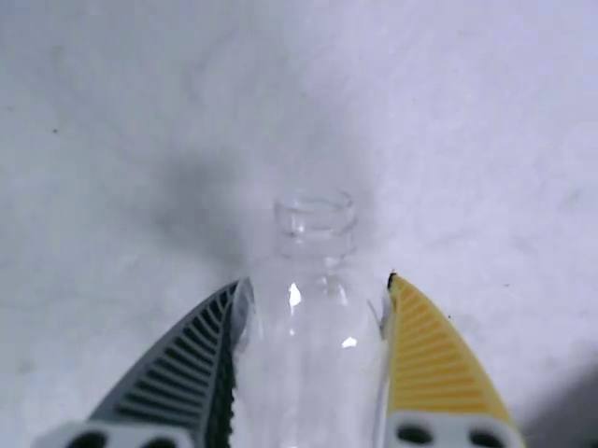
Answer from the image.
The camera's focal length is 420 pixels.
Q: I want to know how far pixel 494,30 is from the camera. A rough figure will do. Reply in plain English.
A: It's roughly 13 cm from the lens.
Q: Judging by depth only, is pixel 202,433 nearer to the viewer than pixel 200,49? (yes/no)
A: yes
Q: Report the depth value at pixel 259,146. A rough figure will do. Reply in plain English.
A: About 13 cm.
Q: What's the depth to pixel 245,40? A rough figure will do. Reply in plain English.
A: Pixel 245,40 sits about 12 cm away.
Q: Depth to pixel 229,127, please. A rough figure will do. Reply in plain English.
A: Roughly 12 cm from the viewpoint.
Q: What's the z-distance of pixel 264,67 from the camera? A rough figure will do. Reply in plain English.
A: It's roughly 12 cm from the lens.
